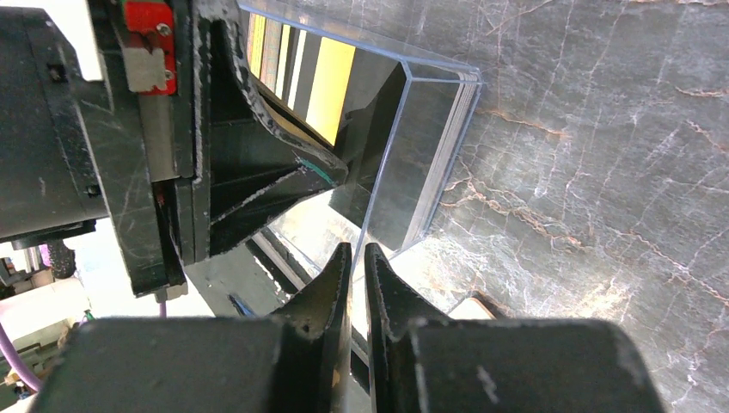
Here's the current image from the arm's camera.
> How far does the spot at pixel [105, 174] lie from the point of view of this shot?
3.2 inches.
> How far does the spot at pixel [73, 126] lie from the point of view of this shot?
3.4 inches.
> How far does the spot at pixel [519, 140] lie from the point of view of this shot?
6.2 inches.
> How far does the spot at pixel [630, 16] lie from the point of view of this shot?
4.9 inches.
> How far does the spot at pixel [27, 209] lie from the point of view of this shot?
3.5 inches.
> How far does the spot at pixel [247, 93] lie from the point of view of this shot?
3.8 inches.
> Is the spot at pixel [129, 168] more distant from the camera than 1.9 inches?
Yes.
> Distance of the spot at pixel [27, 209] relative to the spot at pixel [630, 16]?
7.3 inches.
